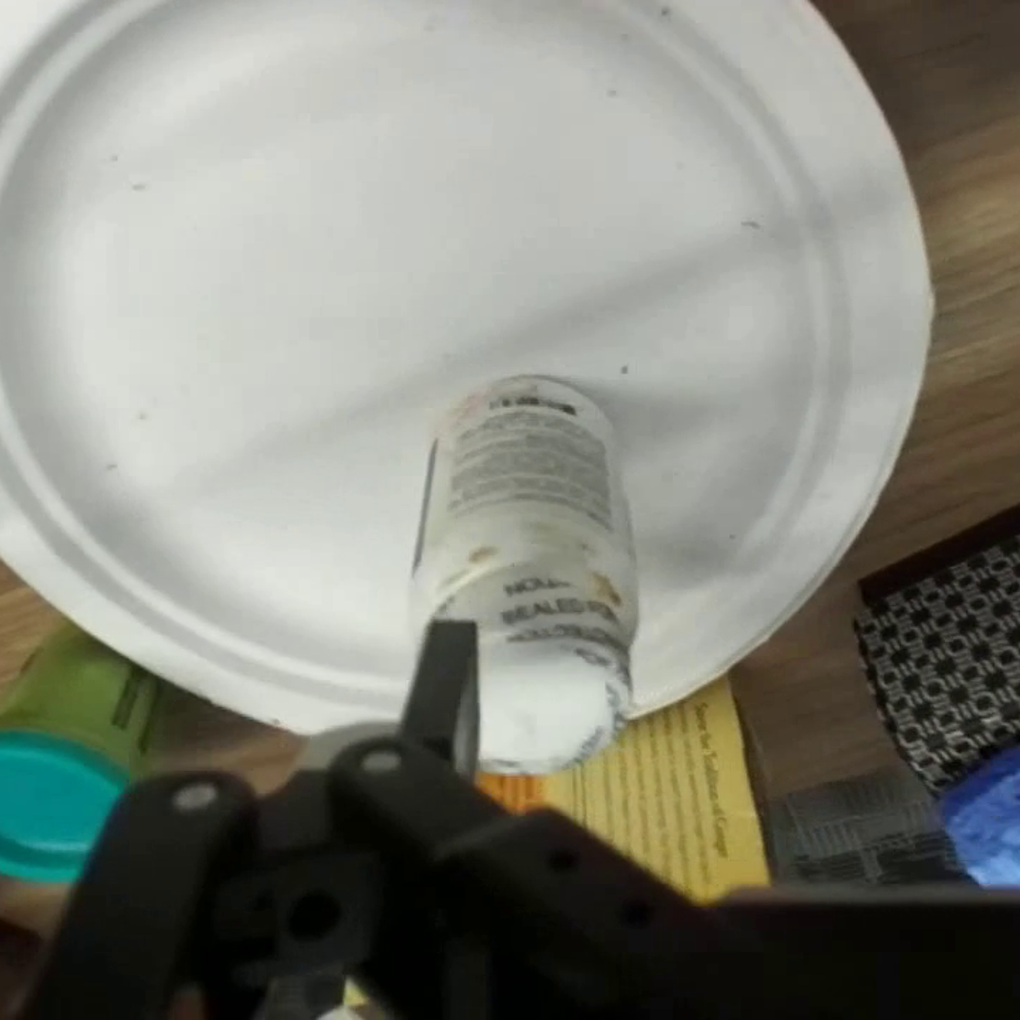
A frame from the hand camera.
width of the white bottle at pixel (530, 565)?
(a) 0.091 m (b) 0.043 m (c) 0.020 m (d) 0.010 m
(b) 0.043 m
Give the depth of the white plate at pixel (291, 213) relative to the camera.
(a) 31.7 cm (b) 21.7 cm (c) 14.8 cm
(b) 21.7 cm
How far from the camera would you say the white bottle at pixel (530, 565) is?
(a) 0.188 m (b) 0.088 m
(a) 0.188 m
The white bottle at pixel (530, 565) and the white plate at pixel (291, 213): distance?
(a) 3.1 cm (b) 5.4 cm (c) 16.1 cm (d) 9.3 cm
(d) 9.3 cm
